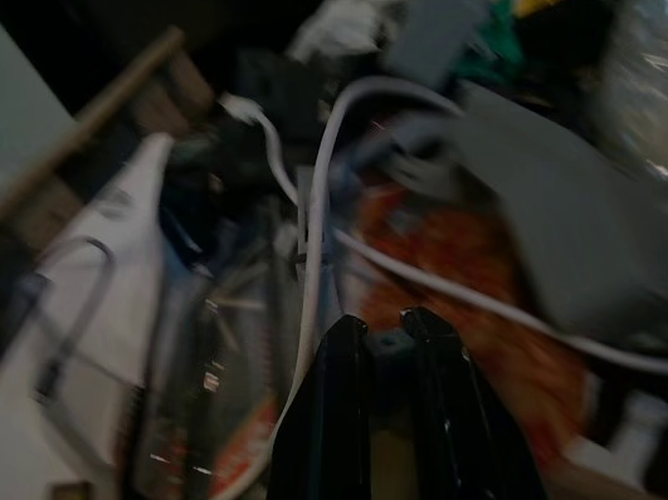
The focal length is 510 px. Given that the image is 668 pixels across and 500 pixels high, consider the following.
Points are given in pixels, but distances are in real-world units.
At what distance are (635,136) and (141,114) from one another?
27.3 centimetres

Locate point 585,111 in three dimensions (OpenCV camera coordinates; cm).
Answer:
(10.8, -6.0, 22.0)

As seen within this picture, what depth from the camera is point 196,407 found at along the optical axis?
0.18 m

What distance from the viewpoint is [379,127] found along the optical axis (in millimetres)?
229

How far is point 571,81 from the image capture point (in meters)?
0.24

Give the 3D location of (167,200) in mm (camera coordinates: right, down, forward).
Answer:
(-89, -27, 276)

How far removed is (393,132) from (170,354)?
132mm

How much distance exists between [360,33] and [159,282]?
161mm

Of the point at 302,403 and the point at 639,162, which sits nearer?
the point at 302,403

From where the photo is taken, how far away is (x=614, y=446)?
16.1 cm

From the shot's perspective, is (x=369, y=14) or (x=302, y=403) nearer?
(x=302, y=403)

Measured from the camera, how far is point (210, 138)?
0.28m

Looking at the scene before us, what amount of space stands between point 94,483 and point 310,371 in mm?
120

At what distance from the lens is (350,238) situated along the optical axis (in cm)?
19.9

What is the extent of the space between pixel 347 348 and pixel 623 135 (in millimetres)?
156

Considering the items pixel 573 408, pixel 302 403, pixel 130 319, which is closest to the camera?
pixel 302 403

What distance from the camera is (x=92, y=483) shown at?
6.47 inches

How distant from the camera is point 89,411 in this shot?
183 mm

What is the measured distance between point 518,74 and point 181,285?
0.19 meters

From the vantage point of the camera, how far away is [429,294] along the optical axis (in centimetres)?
18.3

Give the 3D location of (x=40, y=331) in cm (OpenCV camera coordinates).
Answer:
(-11.6, 3.2, 20.1)

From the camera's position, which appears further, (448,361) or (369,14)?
(369,14)

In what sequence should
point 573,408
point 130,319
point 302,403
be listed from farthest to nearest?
point 130,319 > point 573,408 > point 302,403
